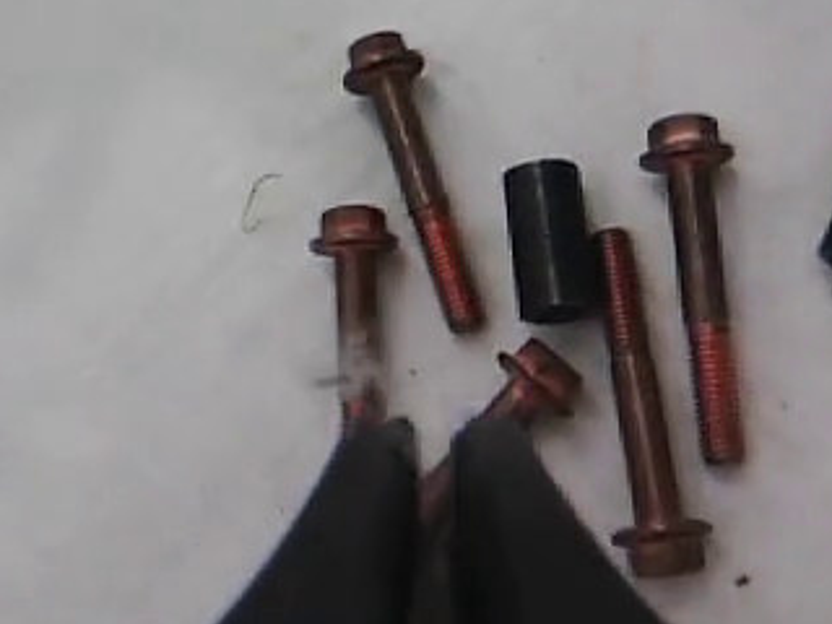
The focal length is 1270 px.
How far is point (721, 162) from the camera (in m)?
0.28
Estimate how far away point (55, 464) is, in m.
0.31
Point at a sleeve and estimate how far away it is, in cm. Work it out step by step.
Location: (555, 237)
Edge pixels: (543, 159), (563, 324)
Size in pixels = √((563 - 543)² + (324 - 159)²) = 166 px
Physical size ≈ 3.7 cm
Depth = focal length × physical size / size in pixels = 1270 × 3.7 / 166 = 28.3 cm
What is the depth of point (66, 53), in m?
0.34
